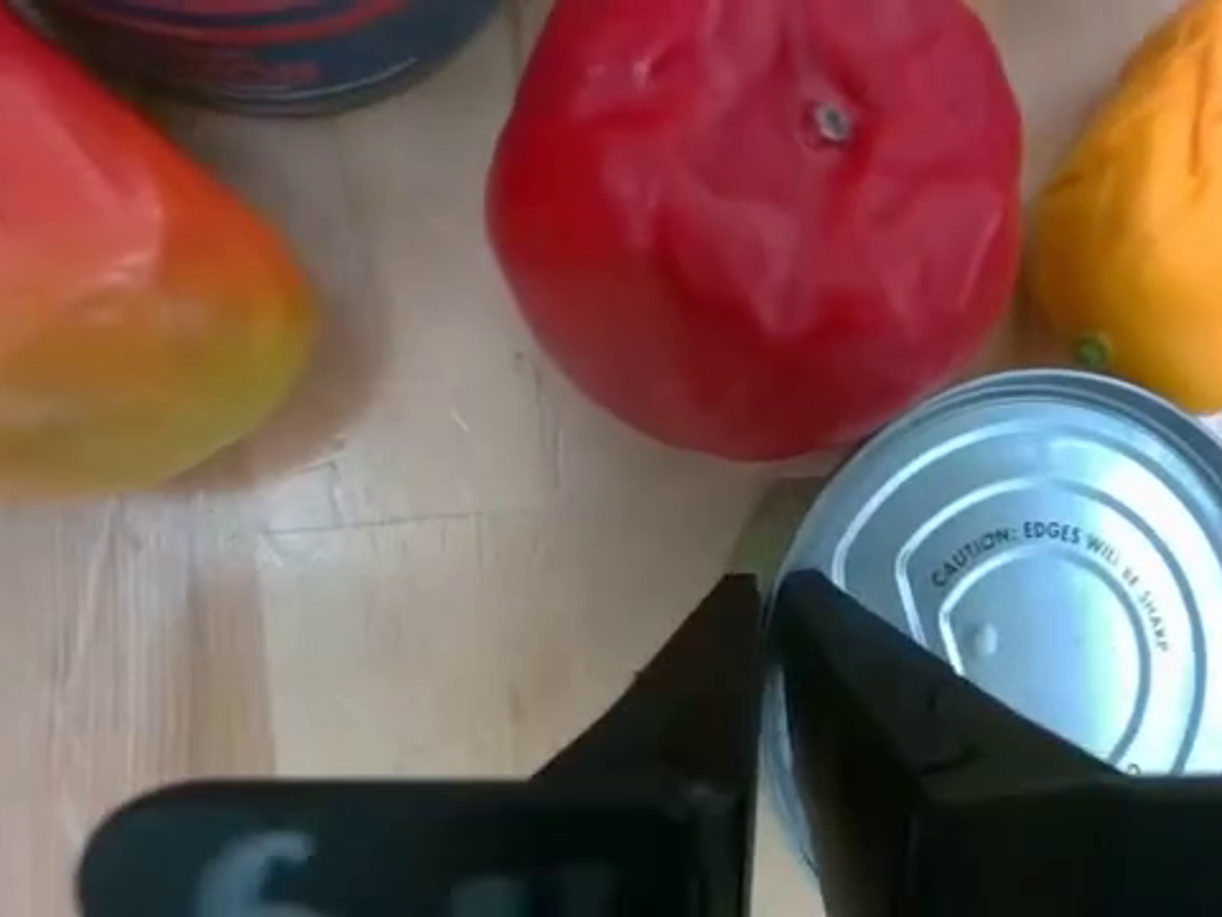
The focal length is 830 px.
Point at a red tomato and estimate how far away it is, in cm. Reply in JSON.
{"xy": [754, 189], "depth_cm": 8.3}
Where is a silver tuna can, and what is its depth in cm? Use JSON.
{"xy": [1042, 523], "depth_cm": 12.0}
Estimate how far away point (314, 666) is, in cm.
12.3
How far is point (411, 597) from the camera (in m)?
0.126
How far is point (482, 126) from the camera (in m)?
0.129
